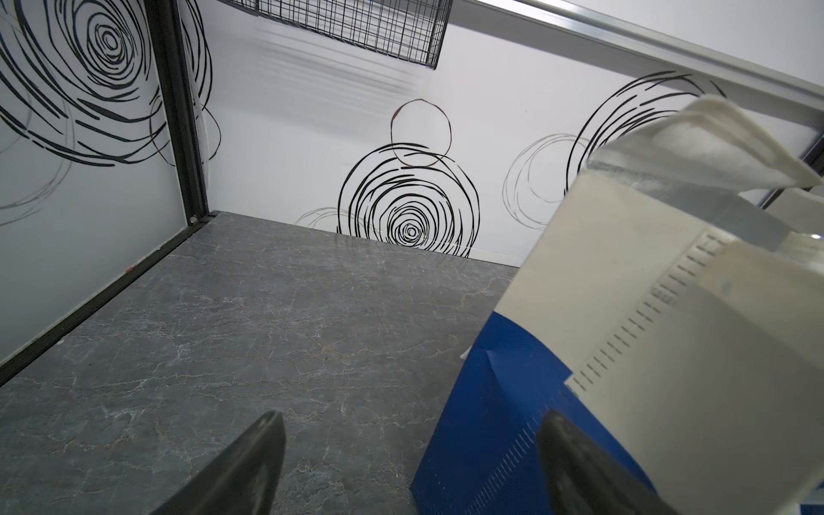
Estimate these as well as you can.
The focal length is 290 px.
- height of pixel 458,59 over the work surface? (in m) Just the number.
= 0.327
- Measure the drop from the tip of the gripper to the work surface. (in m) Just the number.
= 0.197
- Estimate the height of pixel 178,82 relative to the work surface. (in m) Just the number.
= 0.199
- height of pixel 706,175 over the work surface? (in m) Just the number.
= 0.283
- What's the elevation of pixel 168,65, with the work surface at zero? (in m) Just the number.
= 0.218
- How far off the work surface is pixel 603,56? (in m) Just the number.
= 0.387
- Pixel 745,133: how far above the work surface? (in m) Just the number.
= 0.296
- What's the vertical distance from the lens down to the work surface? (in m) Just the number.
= 0.287
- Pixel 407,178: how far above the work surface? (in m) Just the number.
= 0.118
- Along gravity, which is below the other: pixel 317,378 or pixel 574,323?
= pixel 317,378
